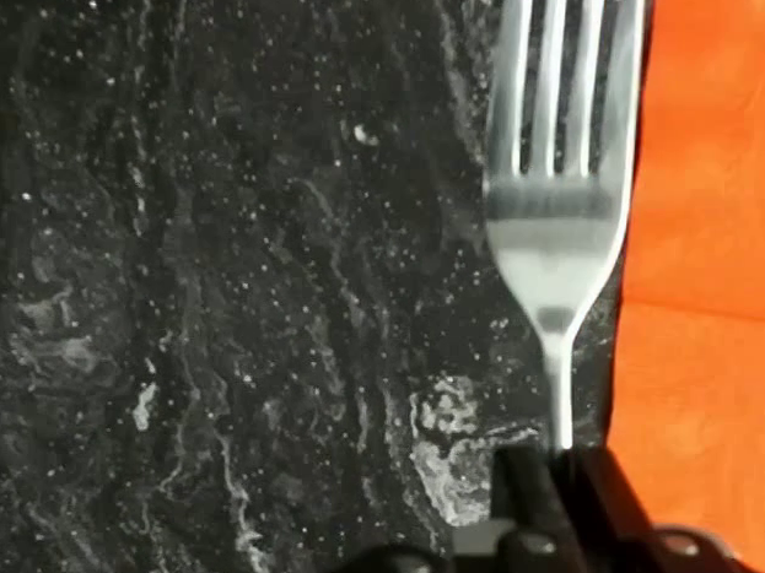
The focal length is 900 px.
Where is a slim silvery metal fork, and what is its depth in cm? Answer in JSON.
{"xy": [558, 232], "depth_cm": 17.3}
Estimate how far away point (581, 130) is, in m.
0.172
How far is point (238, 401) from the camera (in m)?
0.251
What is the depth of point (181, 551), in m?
0.246
